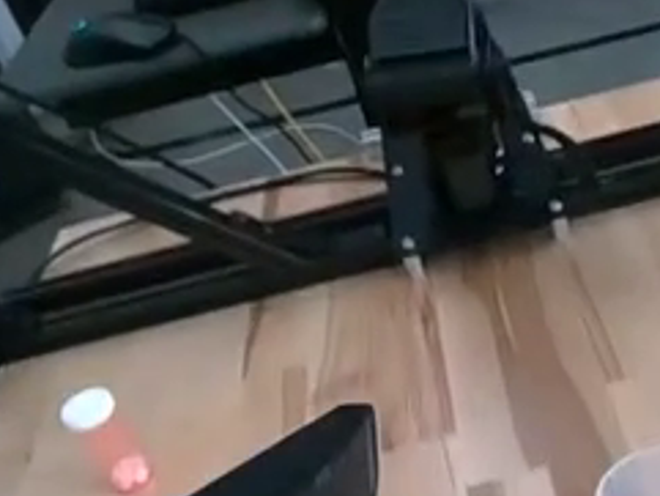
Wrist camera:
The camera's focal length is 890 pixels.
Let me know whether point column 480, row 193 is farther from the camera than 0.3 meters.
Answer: Yes
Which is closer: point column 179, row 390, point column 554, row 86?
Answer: point column 179, row 390
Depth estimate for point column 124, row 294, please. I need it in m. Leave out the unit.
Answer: 0.687
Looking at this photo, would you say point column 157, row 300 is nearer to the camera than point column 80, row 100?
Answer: Yes
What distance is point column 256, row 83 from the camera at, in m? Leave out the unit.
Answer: 1.017
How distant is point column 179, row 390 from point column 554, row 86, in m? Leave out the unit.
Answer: 2.281
